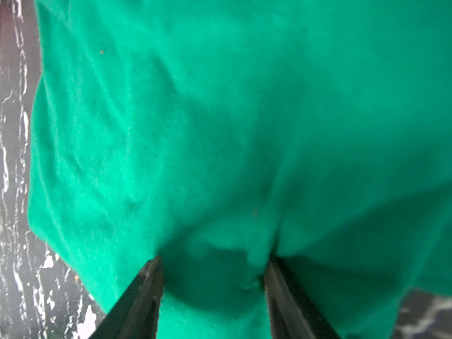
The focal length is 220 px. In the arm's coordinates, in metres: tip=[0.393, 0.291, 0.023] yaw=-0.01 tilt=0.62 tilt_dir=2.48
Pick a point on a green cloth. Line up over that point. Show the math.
Green cloth: at (290, 100)
Spot straight below the gripper: (220, 264)
Offset right in the picture: about 0.028 m
Offset up in the picture: about 0.067 m
Picture right, in the arm's axes = (cos(yaw), sin(yaw)) = (cos(-0.01), sin(-0.01)) = (1.000, -0.010)
Picture up, in the arm's axes = (-sin(yaw), cos(yaw)) = (0.010, 1.000)
Move = offset right * picture right + offset up * picture up = 0.028 * (1.000, -0.010) + 0.067 * (0.010, 1.000) = (0.029, 0.067) m
Goal = tip + move = (0.393, 0.291) + (0.029, 0.067) = (0.422, 0.358) m
Distance to move = sqrt(0.029^2 + 0.067^2) = 0.073 m
Lined up before moving (within 0.02 m)? 0.073 >= 0.02, so no
